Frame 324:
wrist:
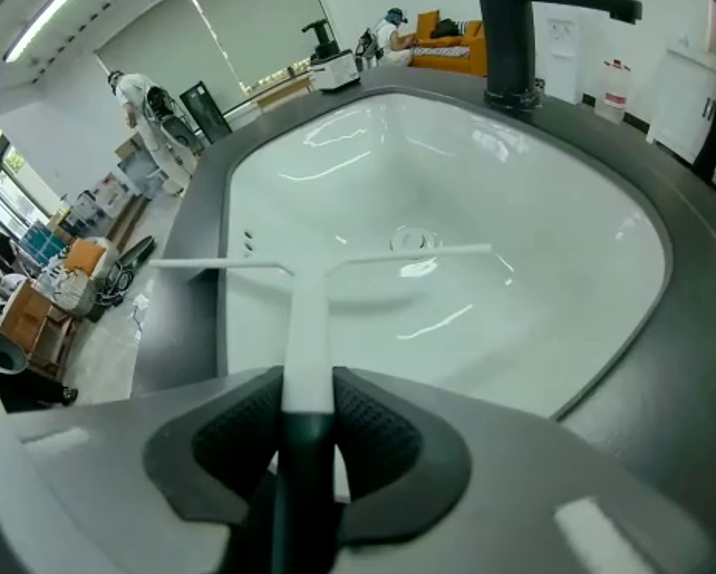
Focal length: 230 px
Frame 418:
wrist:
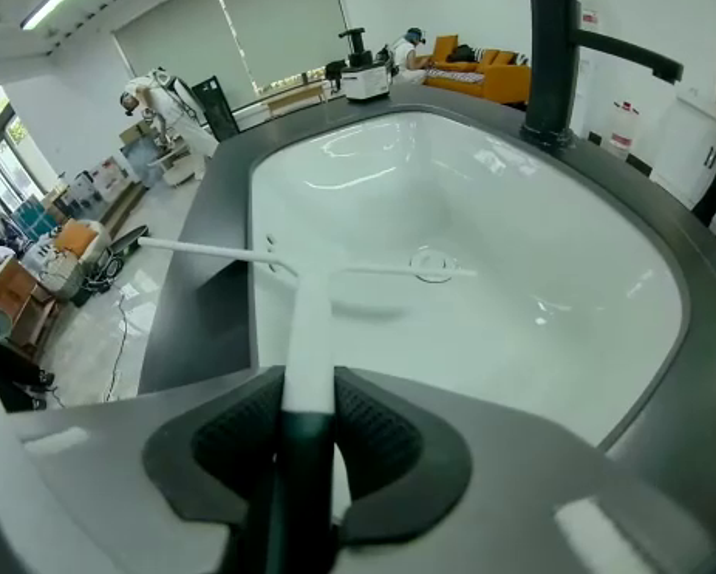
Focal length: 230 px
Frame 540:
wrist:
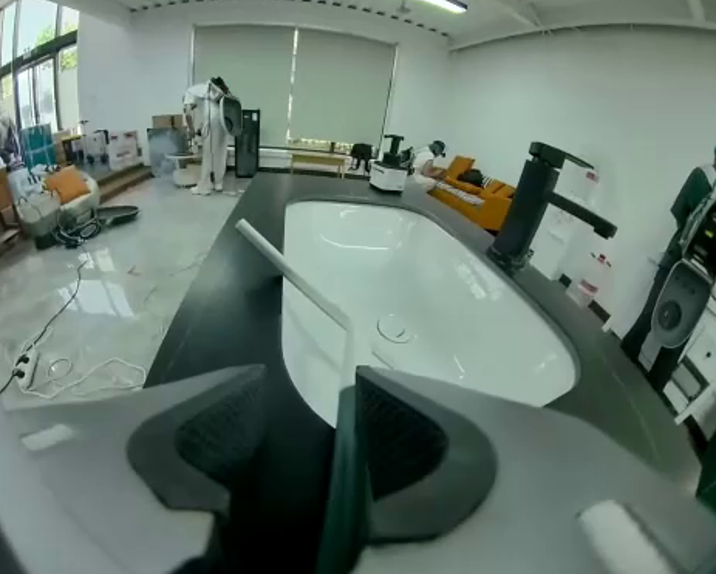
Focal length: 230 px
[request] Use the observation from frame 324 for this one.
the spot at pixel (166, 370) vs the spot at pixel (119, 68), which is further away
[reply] the spot at pixel (119, 68)
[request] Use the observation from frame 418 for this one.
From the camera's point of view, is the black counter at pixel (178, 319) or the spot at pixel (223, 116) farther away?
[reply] the spot at pixel (223, 116)
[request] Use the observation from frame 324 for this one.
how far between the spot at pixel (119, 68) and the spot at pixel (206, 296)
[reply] roughly 4.8m
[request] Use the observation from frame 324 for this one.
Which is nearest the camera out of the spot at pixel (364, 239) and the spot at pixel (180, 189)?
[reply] the spot at pixel (364, 239)
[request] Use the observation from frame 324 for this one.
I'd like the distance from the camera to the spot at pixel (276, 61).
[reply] roughly 2.5m
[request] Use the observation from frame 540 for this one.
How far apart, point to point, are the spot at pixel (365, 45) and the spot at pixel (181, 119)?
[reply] roughly 3.5m
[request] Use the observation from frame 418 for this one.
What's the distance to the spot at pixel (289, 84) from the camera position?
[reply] roughly 2.9m
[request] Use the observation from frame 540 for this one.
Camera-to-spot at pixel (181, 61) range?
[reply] roughly 2.0m
